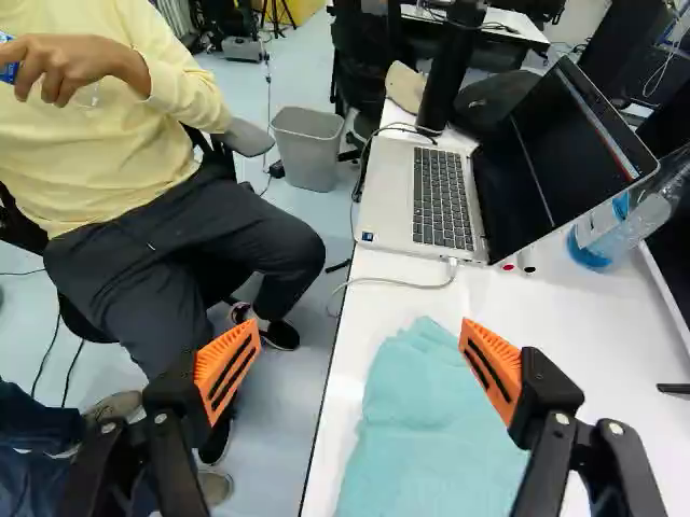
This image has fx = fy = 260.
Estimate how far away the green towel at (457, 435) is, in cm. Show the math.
Physical span ~ 17.2 cm
Endpoints: (362, 412), (523, 451)
Span in pixels = sqrt((523 - 362)**2 + (451 - 412)**2) = 166 px
Distance from the camera = focal length * physical span / span in pixels = 260 * 17.2 / 166 = 26.9 cm
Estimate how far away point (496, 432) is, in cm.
27.3
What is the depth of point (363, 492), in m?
0.241
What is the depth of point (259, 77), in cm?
230.9
